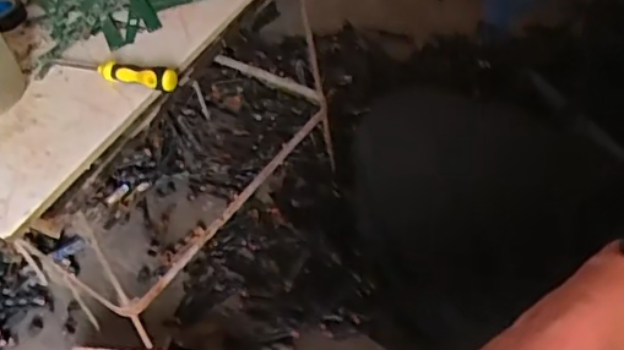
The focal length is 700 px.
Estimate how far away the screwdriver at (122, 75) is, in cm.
68.2
